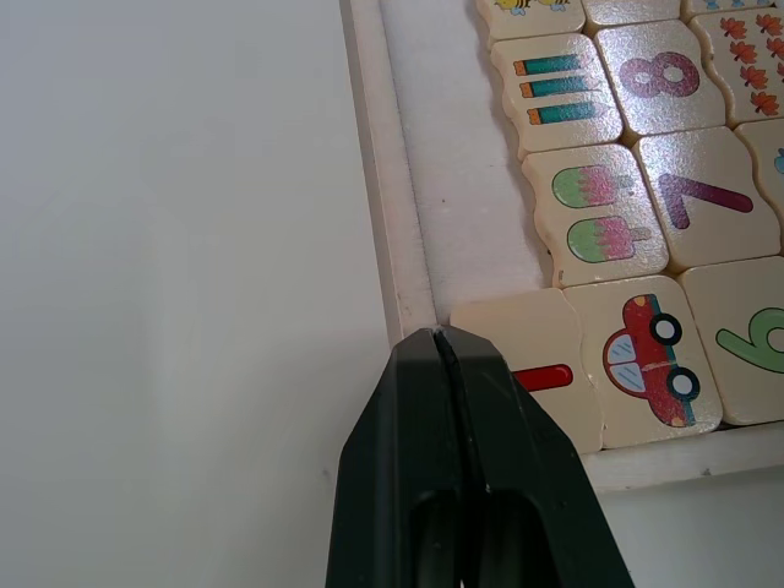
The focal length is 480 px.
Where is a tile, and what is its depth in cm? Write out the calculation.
Location: (594, 217)
Edge pixels: (537, 226), (649, 201)
Apparent size = √((649 − 537)² + (226 − 201)²) = 115 px
True size ≈ 2.9 cm
Depth = focal length × true size ÷ apparent size = 480 × 2.9 ÷ 115 = 12.1 cm
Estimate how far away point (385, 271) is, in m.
0.117
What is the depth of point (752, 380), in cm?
10.4
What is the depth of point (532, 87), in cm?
12.8
